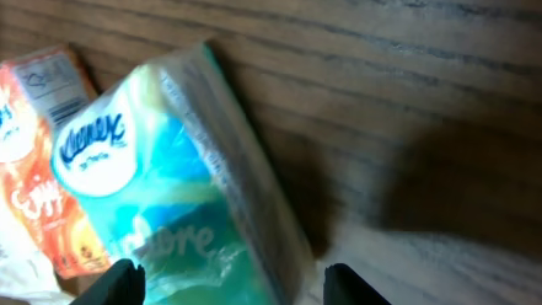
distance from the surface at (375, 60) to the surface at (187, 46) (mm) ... 53
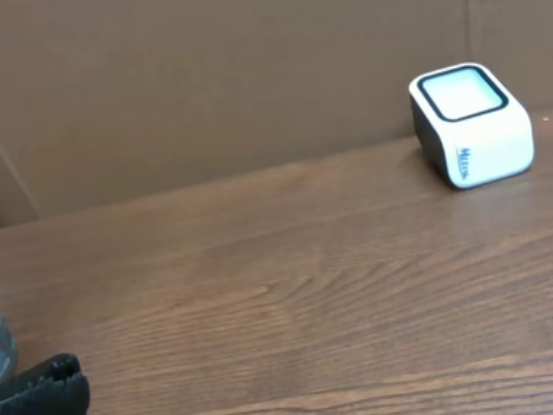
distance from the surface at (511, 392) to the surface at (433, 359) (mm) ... 50
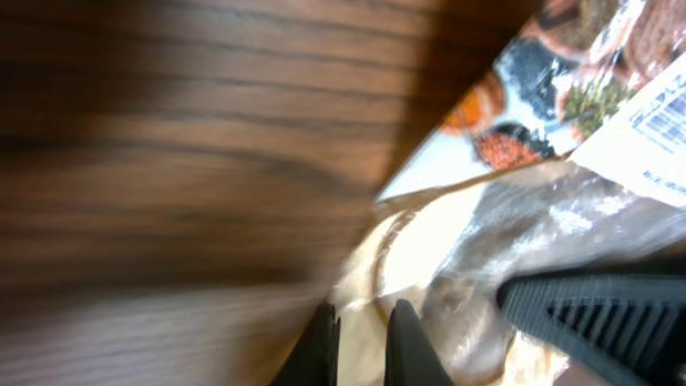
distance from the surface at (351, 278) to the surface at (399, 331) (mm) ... 32
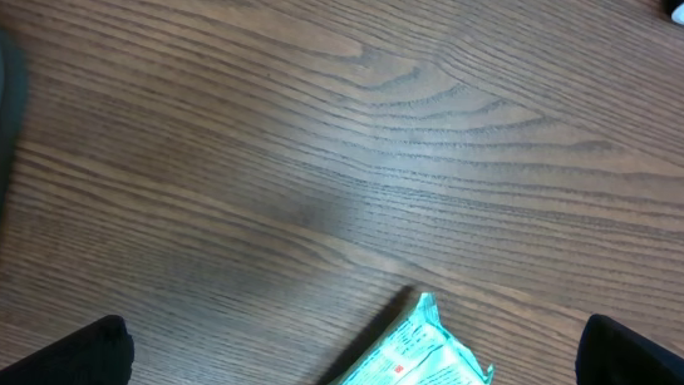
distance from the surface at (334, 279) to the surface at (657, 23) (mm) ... 280
